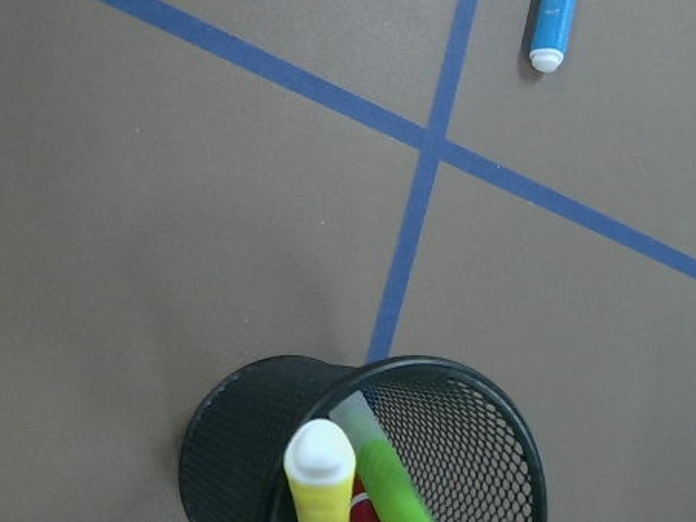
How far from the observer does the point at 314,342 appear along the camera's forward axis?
0.283m

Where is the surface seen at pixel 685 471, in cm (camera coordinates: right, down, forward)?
(17.7, 11.0, 37.1)

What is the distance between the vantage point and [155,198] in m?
0.260

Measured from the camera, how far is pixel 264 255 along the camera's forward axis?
277mm

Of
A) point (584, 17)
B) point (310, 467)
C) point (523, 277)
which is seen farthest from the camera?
point (584, 17)

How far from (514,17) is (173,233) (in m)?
0.191

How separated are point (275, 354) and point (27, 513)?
0.332ft

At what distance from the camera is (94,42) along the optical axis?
0.255 metres

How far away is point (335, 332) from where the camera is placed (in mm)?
288

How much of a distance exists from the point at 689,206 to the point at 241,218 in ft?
0.818

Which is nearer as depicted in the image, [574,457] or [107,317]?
[107,317]

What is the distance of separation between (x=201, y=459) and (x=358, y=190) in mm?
125

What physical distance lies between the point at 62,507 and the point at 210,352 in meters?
0.072

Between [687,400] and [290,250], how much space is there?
9.25 inches

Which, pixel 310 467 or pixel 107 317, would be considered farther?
pixel 107 317

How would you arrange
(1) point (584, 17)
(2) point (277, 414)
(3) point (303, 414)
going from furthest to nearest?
(1) point (584, 17), (2) point (277, 414), (3) point (303, 414)

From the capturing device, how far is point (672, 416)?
369mm

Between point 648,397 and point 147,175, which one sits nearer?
point 147,175

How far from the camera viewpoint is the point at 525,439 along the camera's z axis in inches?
8.16

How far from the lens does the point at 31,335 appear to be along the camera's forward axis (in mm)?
238

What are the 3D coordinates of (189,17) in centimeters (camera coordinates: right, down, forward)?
(-5.9, -9.0, 27.1)

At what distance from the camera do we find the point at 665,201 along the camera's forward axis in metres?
0.378

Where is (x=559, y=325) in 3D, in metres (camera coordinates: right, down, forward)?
(0.100, 0.031, 0.340)
